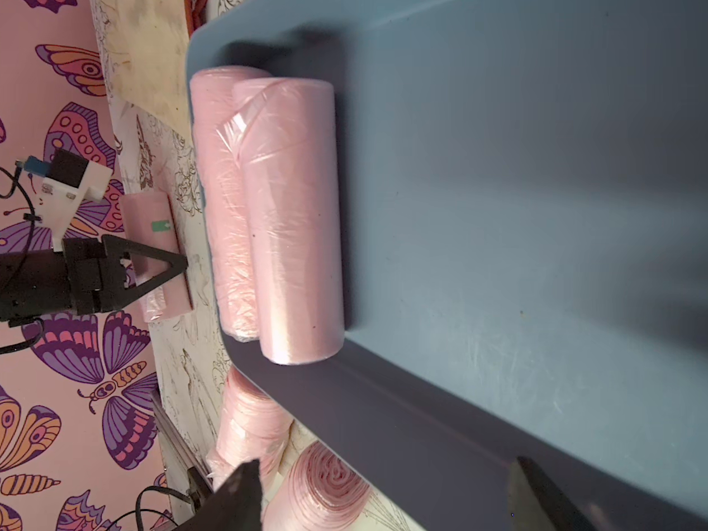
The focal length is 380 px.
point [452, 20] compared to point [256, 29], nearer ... point [452, 20]
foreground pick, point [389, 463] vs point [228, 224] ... point [389, 463]
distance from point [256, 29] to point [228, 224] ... 91 millimeters
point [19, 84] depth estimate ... 564 millimeters
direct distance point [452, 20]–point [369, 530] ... 272 millimeters
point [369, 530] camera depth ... 248 millimeters
